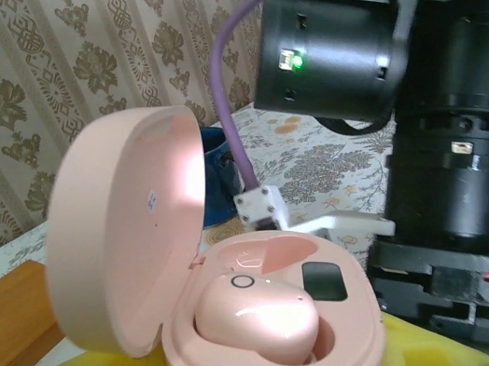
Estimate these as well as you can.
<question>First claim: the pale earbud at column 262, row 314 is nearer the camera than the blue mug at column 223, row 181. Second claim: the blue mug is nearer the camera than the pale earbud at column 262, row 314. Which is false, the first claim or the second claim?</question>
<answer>the second claim</answer>
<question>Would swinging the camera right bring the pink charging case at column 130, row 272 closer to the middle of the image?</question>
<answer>no</answer>
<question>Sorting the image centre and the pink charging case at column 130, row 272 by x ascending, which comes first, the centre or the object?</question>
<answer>the object</answer>
